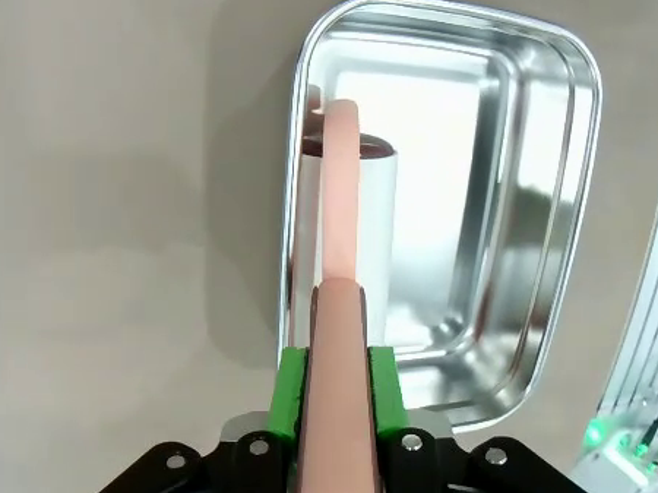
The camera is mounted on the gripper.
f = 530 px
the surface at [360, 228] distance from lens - 19 centimetres
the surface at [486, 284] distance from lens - 27 centimetres
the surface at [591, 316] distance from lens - 31 centimetres
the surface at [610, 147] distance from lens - 27 centimetres
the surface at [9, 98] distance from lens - 19 centimetres
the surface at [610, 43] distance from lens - 25 centimetres
